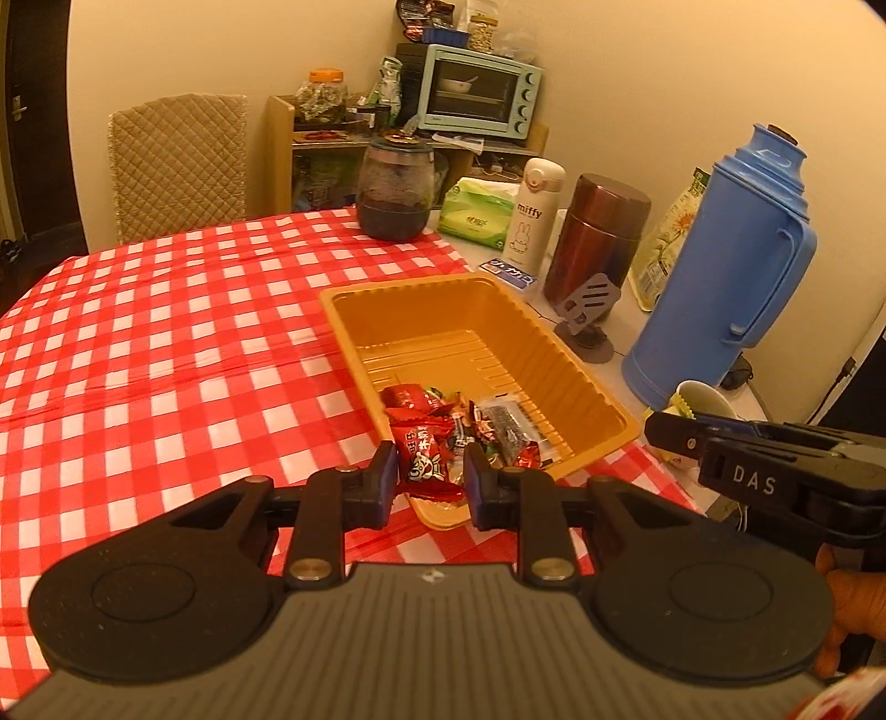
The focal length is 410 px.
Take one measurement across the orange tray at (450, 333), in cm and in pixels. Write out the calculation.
Actual span ~ 26.2 cm
Opposite edges: (334, 333), (613, 398)
Span in the image = sqrt((613 - 334)**2 + (398 - 333)**2) = 286 px
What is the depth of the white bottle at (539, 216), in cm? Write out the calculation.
Actual span ~ 6.3 cm
Opposite edges: (514, 210), (554, 221)
Span in the image = sqrt((554 - 514)**2 + (221 - 210)**2) = 41 px
Depth = focal length * actual span / span in the image = 410 * 6.3 / 41 = 63.0 cm
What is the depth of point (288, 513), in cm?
9.0
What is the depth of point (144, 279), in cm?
49.0
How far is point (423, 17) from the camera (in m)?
1.12
